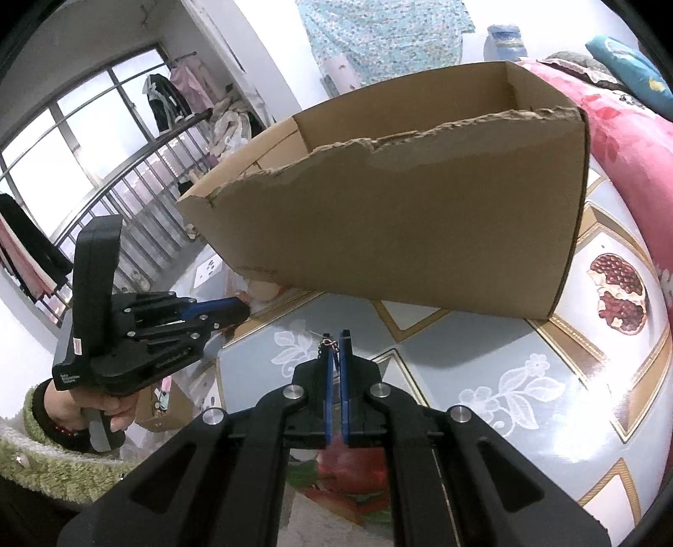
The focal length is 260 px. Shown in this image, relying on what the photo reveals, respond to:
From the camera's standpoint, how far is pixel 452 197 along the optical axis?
0.282 ft

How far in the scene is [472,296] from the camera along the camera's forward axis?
4.91 inches

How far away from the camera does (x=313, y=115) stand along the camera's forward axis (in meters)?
0.30

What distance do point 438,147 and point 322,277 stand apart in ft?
0.42

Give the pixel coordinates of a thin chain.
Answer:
[328, 344]

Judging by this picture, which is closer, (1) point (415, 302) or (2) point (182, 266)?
(1) point (415, 302)

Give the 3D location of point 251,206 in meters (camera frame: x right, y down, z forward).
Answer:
(-0.051, -0.045, 0.151)

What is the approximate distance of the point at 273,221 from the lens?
0.15m

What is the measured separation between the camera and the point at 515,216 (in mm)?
77

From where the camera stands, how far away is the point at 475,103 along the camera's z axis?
19.5cm

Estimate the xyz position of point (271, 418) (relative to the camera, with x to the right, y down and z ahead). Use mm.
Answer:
(-19, 42, 68)

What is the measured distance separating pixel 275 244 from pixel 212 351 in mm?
125

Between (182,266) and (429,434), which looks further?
(182,266)

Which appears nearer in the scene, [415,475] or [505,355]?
[415,475]

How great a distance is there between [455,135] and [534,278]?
7.4 cm

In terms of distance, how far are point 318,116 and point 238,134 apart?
6.036 feet

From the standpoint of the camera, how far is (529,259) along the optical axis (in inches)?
3.42

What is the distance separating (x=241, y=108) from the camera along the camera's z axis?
1.72m
